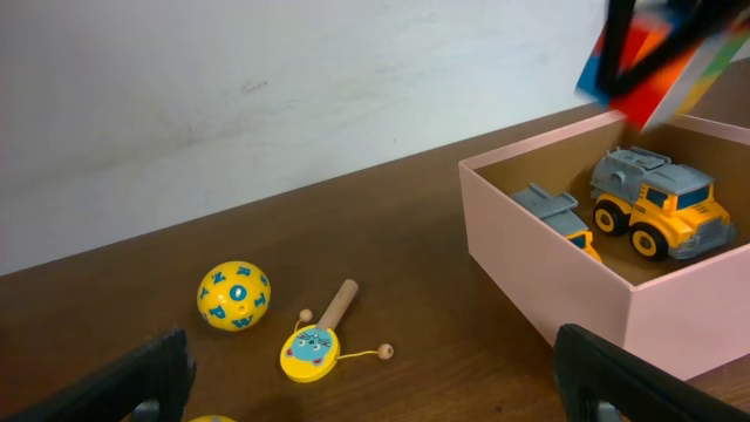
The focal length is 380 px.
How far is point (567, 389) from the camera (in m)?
0.089
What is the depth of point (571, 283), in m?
0.228
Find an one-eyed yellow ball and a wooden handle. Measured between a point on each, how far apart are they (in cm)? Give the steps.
One-eyed yellow ball: pixel (236, 286), depth ~ 33.1 cm
Wooden handle: pixel (340, 304), depth ~ 34.7 cm
Offset in the image plane ~ 9.2 cm
Depth offset = 34.7 - 33.1 = 1.6 cm
Total distance = sqrt(offset in the image plane**2 + depth offset**2) = sqrt(9.2**2 + 1.6**2) = 9.3 cm
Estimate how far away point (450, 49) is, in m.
0.575
